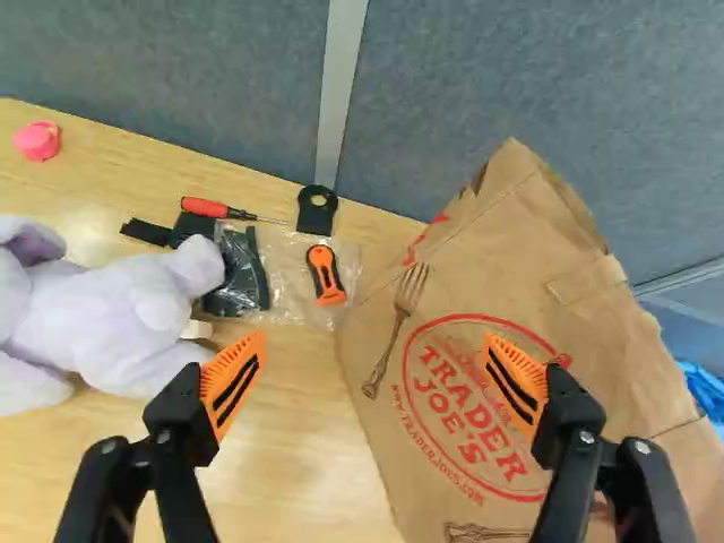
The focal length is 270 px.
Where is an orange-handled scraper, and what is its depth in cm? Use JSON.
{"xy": [326, 275], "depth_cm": 45.9}
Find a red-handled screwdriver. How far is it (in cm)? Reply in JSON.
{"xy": [205, 206], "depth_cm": 43.3}
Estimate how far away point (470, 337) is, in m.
0.26
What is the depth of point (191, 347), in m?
0.33
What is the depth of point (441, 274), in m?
0.26
